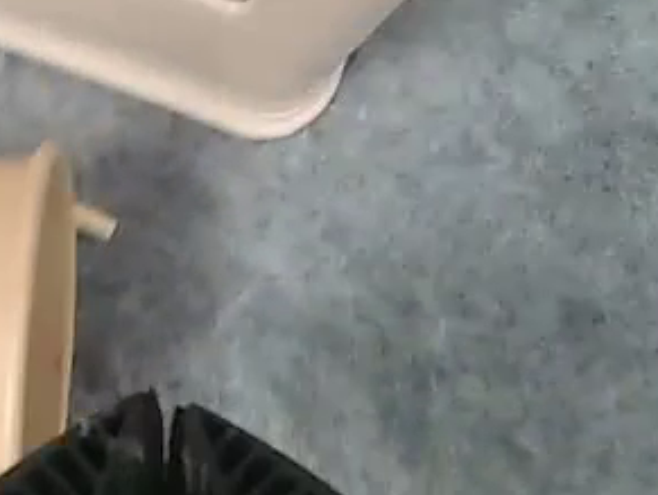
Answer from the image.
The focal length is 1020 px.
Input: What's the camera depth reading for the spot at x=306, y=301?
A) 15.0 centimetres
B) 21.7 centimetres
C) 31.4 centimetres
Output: B) 21.7 centimetres
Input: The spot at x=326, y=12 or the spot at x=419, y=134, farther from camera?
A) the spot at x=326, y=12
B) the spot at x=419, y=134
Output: B) the spot at x=419, y=134
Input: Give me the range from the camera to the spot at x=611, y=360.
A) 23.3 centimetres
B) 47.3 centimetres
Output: A) 23.3 centimetres
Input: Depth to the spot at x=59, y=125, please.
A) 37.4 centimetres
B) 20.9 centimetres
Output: B) 20.9 centimetres
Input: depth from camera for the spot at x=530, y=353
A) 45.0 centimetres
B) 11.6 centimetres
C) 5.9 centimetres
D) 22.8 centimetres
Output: D) 22.8 centimetres
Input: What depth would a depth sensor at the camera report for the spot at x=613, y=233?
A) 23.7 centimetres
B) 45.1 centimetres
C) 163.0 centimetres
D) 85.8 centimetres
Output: A) 23.7 centimetres
